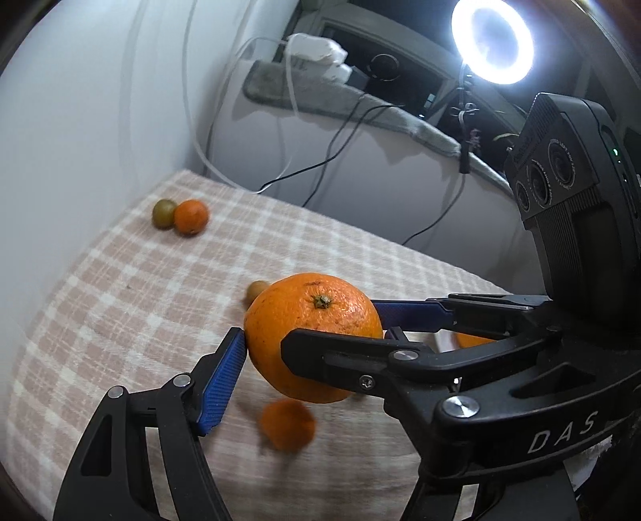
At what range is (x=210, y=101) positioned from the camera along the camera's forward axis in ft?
1.103

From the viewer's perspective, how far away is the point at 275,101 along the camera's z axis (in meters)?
0.363

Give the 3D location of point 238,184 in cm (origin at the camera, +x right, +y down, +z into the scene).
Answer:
(-16.4, -17.5, 48.5)

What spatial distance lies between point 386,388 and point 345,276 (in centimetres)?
22.5

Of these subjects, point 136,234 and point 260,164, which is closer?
point 136,234

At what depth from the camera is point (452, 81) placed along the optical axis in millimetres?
809

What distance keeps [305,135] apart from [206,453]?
47.6cm

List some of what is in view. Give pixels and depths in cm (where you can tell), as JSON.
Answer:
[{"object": "small orange fruit", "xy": [191, 217], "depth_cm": 22.6}, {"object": "brownish small fruit", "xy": [257, 291]}, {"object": "small mandarin", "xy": [287, 425], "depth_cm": 12.1}, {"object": "ring light", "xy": [493, 40]}, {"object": "green fruit", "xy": [163, 213], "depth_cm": 22.3}]

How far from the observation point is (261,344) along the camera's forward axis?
0.345 feet

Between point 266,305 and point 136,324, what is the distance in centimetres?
12.6

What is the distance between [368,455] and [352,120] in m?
0.473

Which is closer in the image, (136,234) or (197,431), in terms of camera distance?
(197,431)

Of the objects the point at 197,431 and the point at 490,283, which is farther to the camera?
the point at 490,283

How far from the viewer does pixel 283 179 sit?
1.567ft

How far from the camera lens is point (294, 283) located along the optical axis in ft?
0.388

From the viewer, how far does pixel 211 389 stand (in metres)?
0.072

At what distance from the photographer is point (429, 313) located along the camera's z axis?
0.423 ft

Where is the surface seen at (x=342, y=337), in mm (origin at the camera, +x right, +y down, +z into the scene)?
(9, 23, 79)
